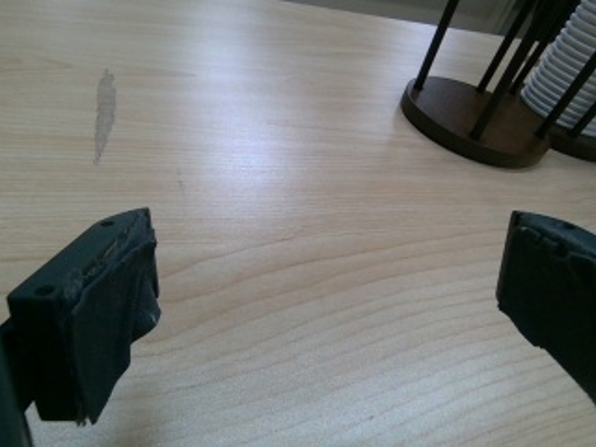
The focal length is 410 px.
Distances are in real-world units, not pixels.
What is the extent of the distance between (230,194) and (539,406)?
0.14m

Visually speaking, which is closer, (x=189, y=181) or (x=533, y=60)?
(x=189, y=181)

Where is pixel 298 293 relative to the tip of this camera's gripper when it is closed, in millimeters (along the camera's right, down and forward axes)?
(-6, 19, 39)

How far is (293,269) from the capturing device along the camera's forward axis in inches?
6.33

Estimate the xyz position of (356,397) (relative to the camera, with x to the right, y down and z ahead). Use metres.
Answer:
(0.018, 0.055, 0.127)

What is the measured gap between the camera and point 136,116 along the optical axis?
0.21m

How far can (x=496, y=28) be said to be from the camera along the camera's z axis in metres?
1.75

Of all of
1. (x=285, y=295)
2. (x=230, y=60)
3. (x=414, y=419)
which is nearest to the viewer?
(x=414, y=419)

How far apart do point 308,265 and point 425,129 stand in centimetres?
15.8

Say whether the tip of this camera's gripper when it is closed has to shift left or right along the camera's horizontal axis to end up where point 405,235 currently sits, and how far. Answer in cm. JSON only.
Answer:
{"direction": "right", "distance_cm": 4.4}

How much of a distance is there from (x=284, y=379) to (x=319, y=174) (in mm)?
115

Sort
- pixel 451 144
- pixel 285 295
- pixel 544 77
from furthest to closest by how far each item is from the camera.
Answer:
pixel 544 77 → pixel 451 144 → pixel 285 295

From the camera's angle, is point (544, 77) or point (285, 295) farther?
point (544, 77)

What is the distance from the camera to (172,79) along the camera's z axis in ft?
0.82

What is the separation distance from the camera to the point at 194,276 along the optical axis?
146 mm

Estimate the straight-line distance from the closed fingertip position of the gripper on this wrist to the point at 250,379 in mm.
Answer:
47

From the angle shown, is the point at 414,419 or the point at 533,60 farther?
the point at 533,60

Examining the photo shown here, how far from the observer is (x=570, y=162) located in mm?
299

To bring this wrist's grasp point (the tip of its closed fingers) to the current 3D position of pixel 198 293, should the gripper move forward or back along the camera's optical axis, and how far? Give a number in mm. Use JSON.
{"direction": "forward", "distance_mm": 28}

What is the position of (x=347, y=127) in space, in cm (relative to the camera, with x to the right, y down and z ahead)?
(3.1, -6.0, 25.6)

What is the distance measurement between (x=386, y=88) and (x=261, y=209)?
0.622 ft

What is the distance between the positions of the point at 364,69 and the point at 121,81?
7.61 inches

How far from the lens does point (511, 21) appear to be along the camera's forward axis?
173.3 cm

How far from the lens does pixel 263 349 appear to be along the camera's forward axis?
0.434ft

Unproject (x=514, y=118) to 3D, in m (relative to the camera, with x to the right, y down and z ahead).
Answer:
(0.161, -0.078, 0.304)

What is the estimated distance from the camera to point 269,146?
0.721 feet
